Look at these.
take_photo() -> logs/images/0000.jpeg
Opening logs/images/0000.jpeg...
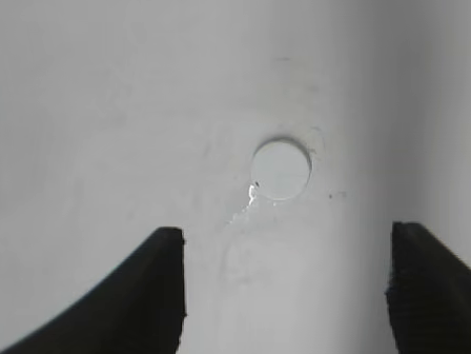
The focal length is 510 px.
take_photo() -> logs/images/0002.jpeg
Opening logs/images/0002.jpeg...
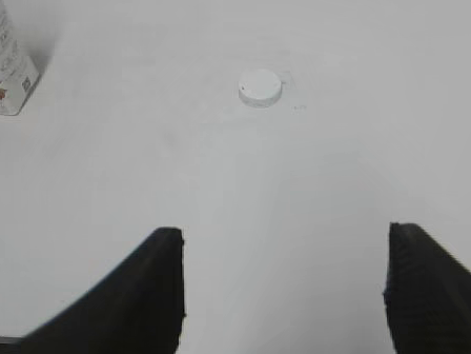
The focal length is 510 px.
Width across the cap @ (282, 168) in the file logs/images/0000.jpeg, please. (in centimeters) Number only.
3.8
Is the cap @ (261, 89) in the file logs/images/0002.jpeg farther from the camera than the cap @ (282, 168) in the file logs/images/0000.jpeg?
yes
